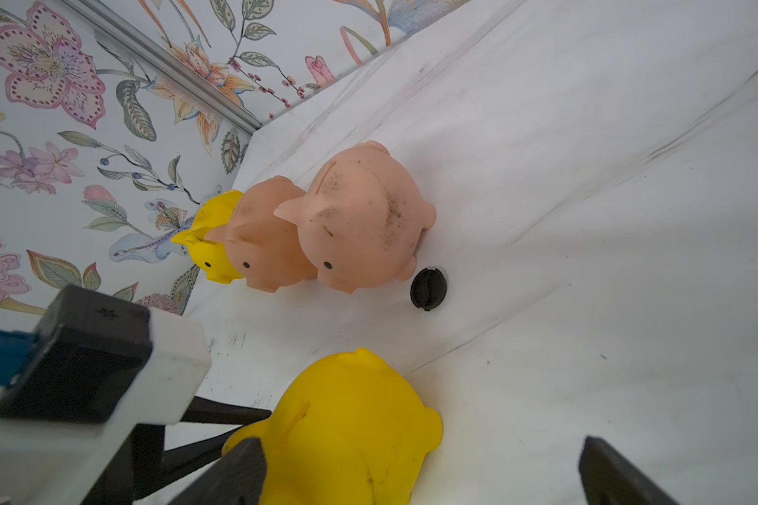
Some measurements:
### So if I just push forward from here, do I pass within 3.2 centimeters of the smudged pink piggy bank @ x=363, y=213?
no

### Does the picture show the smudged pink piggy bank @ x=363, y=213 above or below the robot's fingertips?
above

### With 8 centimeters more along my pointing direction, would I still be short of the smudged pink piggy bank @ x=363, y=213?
yes

